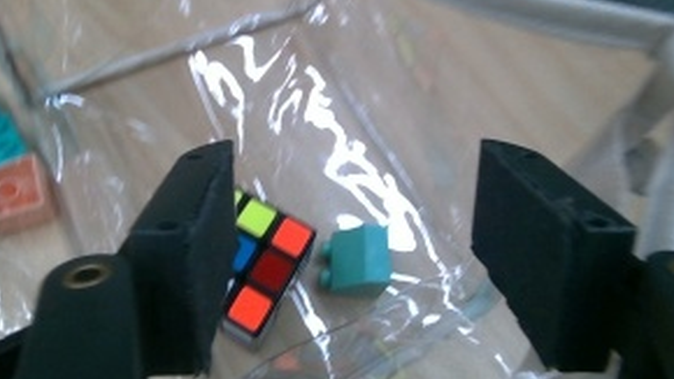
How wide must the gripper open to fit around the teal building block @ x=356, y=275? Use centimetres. Roughly 3.3 centimetres.
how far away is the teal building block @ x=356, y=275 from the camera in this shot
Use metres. It's about 0.258 metres away.
